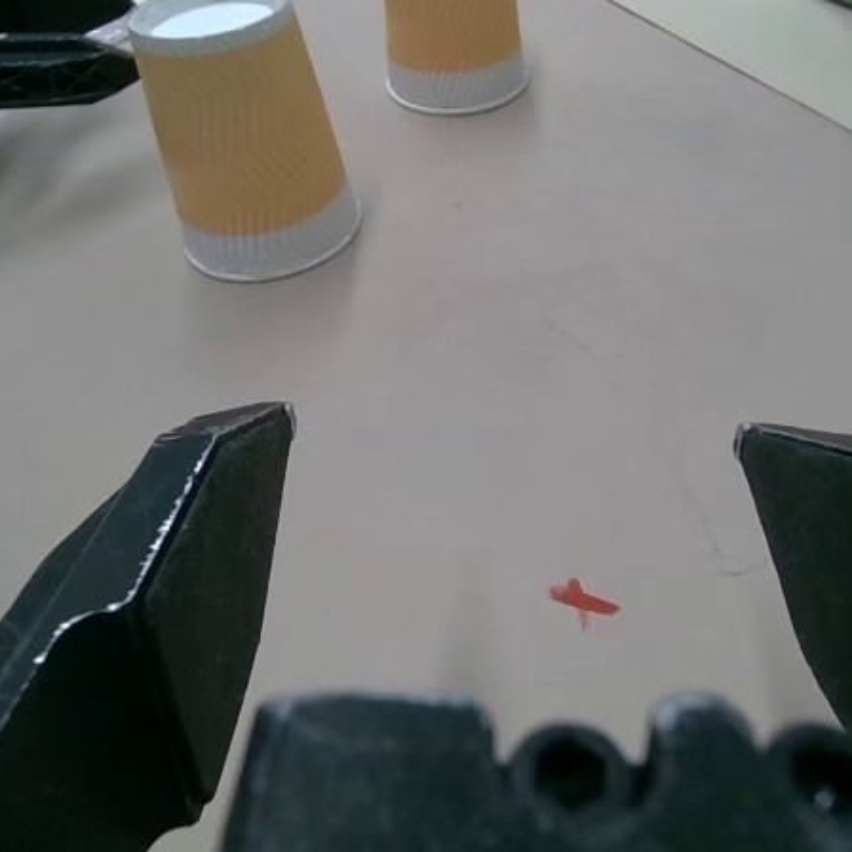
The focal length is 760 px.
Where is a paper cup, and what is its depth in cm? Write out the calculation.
Pixel: (265, 200)
Edges: (160, 151), (323, 108)
Size in the image = sqrt((323 - 160)^2 + (151 - 108)^2) = 169 px
Real size: about 5.8 cm
Distance = focal length * real size / size in the image = 760 * 5.8 / 169 = 26.1 cm
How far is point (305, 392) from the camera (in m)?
0.24
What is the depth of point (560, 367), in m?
0.24
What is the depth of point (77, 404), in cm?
24.0
